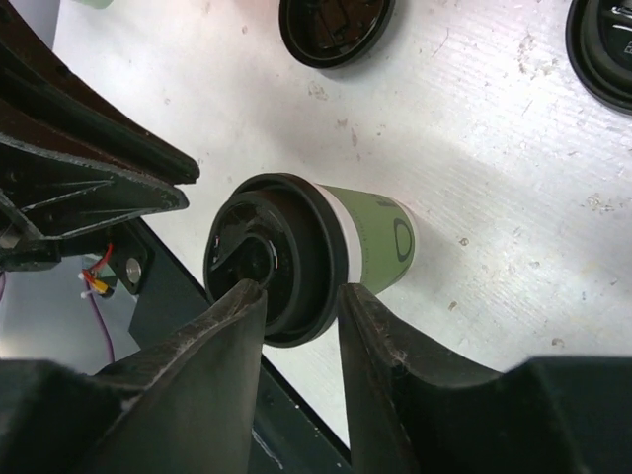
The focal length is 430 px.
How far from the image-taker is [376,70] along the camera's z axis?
0.986 feet

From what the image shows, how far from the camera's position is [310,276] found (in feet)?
0.63

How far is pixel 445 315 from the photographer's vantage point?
11.29 inches

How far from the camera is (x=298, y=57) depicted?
309 mm

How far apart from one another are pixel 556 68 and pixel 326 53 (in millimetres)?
152

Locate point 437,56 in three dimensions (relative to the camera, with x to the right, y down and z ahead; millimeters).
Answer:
(78, -115, 274)

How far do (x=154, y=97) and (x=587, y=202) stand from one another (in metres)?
0.42

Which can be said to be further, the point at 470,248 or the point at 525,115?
the point at 470,248

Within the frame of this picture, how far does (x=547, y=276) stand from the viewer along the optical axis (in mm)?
248

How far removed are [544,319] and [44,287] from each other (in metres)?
0.73

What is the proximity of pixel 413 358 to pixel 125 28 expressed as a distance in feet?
1.77

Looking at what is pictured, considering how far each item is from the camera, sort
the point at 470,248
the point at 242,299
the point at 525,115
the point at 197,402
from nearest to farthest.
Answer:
the point at 197,402 → the point at 242,299 → the point at 525,115 → the point at 470,248

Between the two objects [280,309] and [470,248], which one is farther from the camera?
[470,248]

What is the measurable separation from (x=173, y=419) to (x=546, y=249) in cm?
24.6

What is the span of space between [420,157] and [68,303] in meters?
0.59

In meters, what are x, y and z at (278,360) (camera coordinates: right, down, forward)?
(-0.033, 0.111, 0.384)

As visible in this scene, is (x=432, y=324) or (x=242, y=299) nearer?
(x=242, y=299)

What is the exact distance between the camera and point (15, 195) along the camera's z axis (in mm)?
201

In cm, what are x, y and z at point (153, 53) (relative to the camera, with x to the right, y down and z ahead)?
(-17.5, -19.8, 45.6)

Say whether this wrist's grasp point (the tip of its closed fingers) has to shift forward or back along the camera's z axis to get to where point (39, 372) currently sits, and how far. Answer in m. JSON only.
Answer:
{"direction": "back", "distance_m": 0.117}

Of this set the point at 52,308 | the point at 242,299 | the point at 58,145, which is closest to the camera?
the point at 242,299

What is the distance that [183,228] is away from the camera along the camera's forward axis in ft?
1.48

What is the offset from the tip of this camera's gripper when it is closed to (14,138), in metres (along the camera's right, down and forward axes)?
(-0.123, -0.060, 0.029)

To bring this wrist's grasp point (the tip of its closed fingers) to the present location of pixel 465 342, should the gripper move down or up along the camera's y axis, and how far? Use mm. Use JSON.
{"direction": "down", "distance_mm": 51}

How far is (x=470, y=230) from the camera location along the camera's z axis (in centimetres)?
27.2

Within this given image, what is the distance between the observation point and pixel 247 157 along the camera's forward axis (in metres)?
0.39

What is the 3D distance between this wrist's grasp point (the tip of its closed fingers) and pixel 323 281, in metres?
0.05
